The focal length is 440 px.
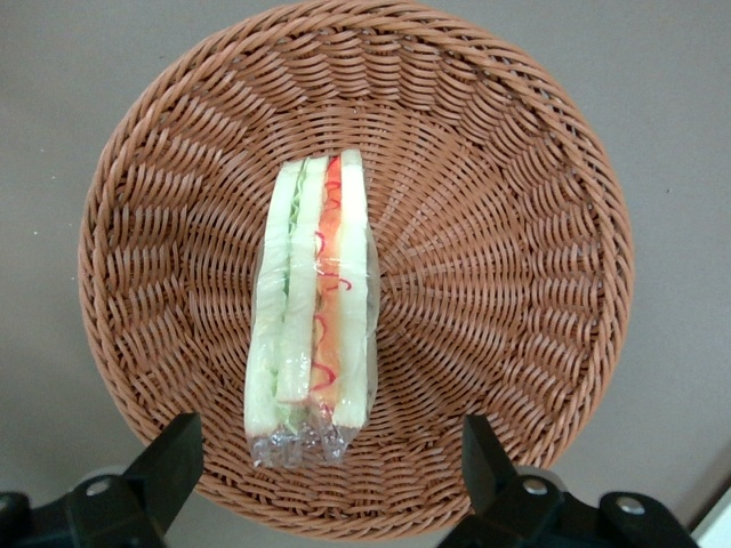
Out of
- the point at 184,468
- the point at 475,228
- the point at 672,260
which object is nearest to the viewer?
the point at 184,468

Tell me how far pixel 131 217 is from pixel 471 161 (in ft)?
0.636

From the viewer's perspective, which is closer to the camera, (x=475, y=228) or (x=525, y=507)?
(x=525, y=507)

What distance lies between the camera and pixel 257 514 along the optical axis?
26.0 centimetres

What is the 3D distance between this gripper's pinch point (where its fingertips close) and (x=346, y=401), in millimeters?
10

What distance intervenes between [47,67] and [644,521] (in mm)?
356

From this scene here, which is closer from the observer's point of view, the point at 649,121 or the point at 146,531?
the point at 146,531

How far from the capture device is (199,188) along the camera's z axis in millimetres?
265

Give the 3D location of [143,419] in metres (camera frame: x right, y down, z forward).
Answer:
(-0.126, 0.078, 0.246)

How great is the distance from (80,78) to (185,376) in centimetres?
19.3

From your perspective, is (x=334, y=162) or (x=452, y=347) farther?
(x=452, y=347)

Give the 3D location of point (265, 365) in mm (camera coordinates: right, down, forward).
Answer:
(-41, 34, 174)

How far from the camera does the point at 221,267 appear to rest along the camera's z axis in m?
0.273

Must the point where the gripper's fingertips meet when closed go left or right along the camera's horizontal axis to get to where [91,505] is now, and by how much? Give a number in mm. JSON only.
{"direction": "left", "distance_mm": 50}

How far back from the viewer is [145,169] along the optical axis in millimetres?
234

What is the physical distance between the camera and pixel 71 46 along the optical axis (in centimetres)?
26.5

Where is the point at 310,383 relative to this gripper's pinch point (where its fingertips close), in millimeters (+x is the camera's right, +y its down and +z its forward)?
(-10, -13, 7)

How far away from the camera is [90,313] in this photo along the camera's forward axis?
0.239m

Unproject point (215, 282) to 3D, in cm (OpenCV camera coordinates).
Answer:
(-9.5, 0.2, 27.5)

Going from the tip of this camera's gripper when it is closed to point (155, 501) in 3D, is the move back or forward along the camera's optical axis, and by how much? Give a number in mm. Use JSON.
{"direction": "back", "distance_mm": 48}

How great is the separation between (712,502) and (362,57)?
376 millimetres

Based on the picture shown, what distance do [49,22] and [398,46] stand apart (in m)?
0.212

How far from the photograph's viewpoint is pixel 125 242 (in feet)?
0.793

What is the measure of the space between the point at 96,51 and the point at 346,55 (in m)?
0.159

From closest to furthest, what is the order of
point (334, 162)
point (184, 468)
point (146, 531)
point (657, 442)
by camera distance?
point (146, 531) → point (184, 468) → point (334, 162) → point (657, 442)

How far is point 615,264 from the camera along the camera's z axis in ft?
0.728

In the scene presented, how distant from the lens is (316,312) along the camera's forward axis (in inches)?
7.34
